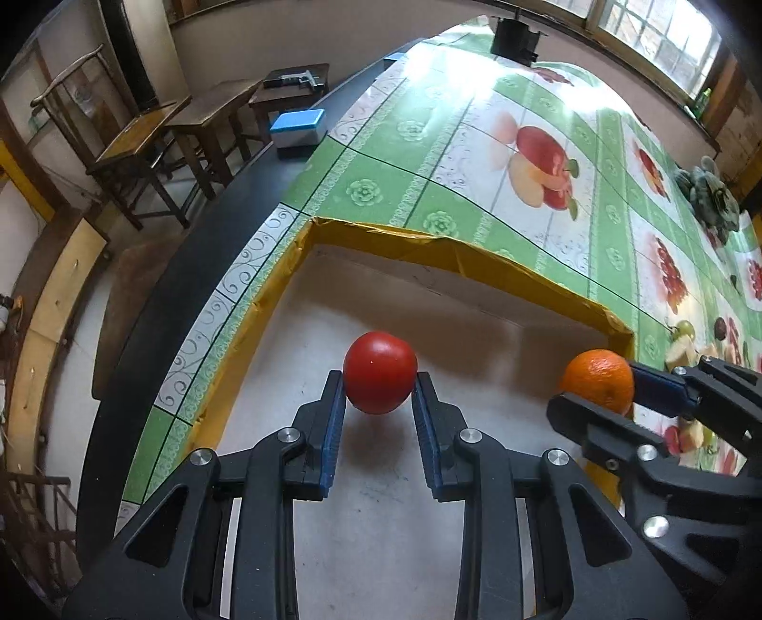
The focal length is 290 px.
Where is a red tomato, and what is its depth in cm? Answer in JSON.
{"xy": [379, 372], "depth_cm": 10.5}
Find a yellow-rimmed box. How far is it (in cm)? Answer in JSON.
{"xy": [428, 250], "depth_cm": 13.1}
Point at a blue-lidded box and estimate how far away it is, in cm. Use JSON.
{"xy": [298, 127], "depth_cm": 19.3}
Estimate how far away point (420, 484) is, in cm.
12.5
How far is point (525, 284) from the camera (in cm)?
12.4
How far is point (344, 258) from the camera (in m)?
0.157
